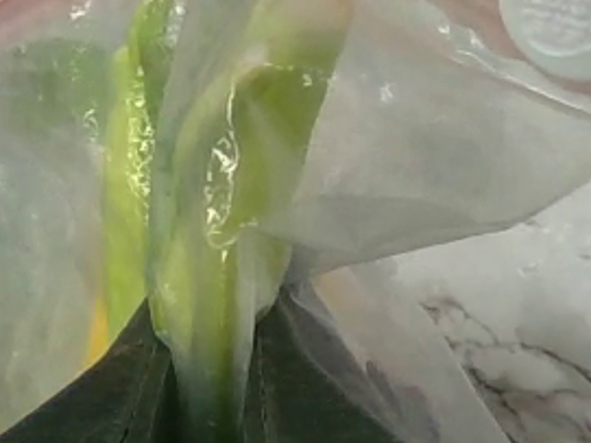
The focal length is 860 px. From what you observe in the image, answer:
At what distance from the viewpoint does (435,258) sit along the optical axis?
348 mm

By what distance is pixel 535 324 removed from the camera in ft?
1.047

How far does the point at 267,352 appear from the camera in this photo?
0.365 feet

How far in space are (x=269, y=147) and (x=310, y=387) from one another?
0.151 ft

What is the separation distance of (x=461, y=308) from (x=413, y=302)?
1.9cm

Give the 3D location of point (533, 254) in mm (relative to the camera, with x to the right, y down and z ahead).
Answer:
(89, 12, 327)

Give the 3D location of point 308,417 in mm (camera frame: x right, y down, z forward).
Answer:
(1, 20, 89)

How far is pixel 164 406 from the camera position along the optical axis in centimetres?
9.9

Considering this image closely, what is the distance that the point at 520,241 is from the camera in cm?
33.1

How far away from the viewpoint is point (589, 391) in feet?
0.990

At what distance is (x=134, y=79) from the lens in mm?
157

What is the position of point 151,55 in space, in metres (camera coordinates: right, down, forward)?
(-0.026, -0.030, 0.154)

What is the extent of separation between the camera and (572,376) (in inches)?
12.07

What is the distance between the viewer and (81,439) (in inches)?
3.25
